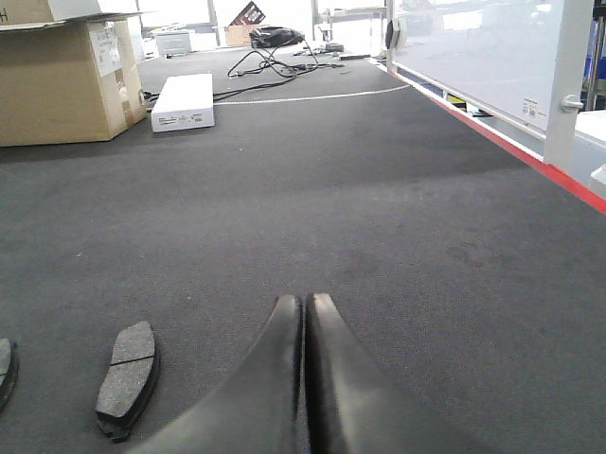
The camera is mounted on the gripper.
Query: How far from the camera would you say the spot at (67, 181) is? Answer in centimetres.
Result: Roughly 82.1 centimetres.
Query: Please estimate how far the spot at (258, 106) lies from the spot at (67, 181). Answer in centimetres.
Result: Roughly 59.9 centimetres.
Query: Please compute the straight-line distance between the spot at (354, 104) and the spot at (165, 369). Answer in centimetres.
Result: Roughly 94.9 centimetres.
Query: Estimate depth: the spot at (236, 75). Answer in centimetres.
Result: Roughly 195.9 centimetres.
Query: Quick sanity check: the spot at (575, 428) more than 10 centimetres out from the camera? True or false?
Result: True.
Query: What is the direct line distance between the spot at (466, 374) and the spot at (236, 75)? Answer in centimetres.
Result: Roughly 179.3 centimetres.
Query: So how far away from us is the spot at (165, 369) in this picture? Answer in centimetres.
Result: Roughly 38.1 centimetres.
